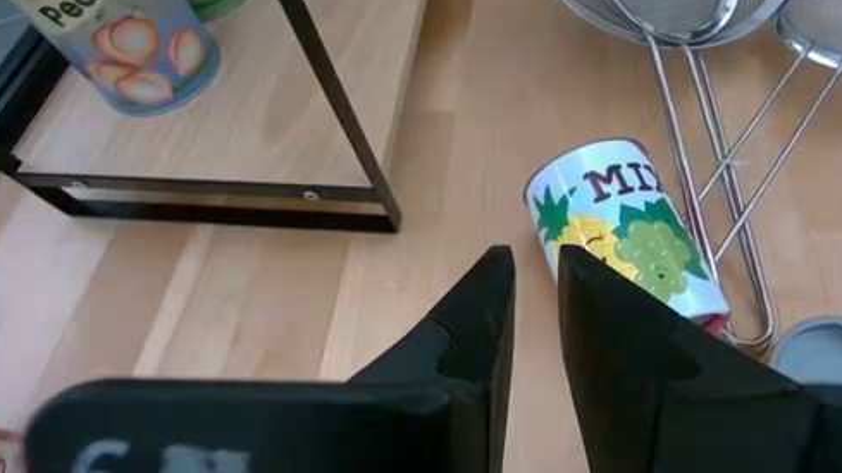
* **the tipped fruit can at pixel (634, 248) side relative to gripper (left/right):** Right
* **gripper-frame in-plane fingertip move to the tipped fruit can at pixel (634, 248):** Right: 5 cm, down: 5 cm
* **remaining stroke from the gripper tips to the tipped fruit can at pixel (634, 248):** 10 cm
